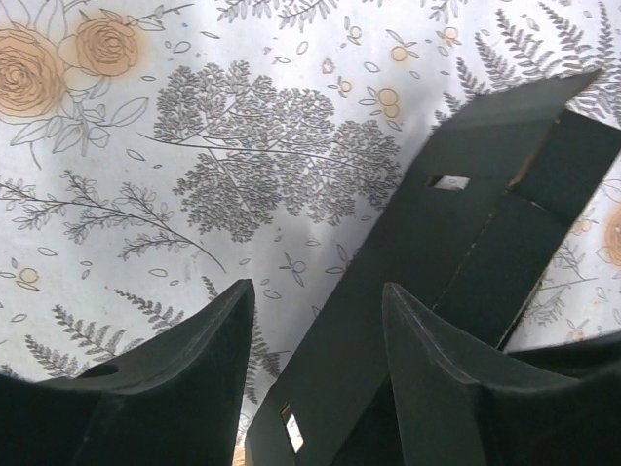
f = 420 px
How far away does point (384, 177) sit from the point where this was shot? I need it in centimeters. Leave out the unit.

23.4

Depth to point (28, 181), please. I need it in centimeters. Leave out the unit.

19.9

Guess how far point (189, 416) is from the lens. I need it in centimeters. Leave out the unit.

8.0

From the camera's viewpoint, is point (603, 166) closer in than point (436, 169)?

yes

